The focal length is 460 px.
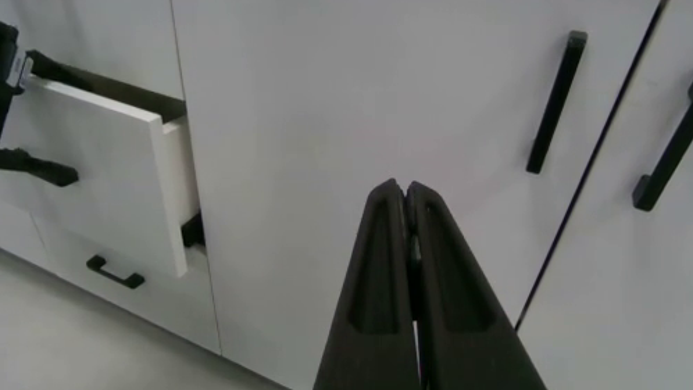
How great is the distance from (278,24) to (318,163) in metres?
0.14

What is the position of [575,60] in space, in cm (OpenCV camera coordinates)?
(15.4, -9.1, 29.7)

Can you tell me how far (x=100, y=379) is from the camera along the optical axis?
77.7cm

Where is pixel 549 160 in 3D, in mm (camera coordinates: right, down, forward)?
(169, -29, 369)

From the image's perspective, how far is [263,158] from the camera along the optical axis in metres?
0.50

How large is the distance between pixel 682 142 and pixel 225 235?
49.5 cm

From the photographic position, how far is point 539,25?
32.3cm

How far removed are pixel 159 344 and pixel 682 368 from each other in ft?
2.58

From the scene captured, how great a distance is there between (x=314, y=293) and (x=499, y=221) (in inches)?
10.46

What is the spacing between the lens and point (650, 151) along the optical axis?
1.093ft

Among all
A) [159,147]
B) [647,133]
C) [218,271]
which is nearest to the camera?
[647,133]

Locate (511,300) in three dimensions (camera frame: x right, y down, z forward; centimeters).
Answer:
(17.2, 11.1, 45.8)

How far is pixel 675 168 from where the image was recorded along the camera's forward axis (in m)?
0.31

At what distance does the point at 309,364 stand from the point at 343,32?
18.79 inches

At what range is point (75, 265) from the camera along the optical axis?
0.83 m

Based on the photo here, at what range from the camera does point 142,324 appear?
84.9 cm

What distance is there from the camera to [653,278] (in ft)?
1.25

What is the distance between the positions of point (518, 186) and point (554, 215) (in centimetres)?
4.2

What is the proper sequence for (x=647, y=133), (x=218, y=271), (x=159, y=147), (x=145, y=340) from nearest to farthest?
(x=647, y=133)
(x=159, y=147)
(x=218, y=271)
(x=145, y=340)

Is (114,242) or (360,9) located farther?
(114,242)

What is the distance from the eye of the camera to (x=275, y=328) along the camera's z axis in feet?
2.14

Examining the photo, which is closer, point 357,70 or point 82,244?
point 357,70

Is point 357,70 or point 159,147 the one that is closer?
point 357,70
